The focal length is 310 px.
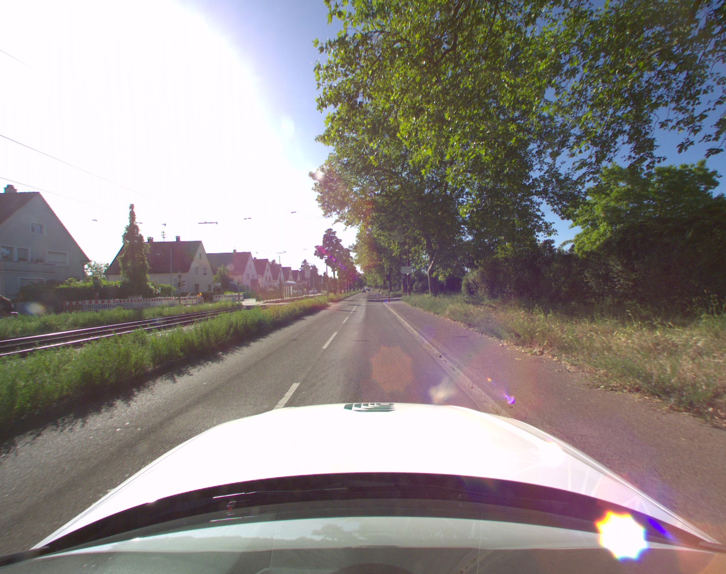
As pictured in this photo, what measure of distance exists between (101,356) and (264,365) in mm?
2632

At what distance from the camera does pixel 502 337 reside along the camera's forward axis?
7.83 m

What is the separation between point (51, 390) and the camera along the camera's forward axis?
398 centimetres

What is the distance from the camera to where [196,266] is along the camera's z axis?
55.2 metres

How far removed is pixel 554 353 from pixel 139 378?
7.53 meters

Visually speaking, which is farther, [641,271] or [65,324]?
[65,324]

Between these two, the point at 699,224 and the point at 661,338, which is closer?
the point at 661,338

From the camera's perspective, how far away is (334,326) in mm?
12494

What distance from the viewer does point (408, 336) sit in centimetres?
946

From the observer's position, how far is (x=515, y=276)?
2172 centimetres

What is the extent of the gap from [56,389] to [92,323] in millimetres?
14118

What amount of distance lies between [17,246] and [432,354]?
124 ft

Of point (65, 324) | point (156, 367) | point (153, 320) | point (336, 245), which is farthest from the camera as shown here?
point (336, 245)

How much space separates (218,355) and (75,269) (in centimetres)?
3658

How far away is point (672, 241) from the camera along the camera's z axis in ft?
32.0

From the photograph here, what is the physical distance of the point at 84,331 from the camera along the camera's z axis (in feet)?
42.8

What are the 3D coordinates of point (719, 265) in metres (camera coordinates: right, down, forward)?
(9.95, -0.58, 8.47)

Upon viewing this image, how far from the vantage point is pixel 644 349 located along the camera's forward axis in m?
4.17

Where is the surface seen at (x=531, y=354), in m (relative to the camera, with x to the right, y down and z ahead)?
(3.36, 1.34, 6.09)

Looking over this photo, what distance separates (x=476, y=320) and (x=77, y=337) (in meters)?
13.9

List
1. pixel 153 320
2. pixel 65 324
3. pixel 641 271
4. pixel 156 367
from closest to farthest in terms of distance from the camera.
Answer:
pixel 156 367, pixel 641 271, pixel 65 324, pixel 153 320

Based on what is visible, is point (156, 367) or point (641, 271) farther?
point (641, 271)

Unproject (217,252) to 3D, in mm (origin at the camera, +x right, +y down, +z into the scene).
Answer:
(-37452, -8646, 78784)
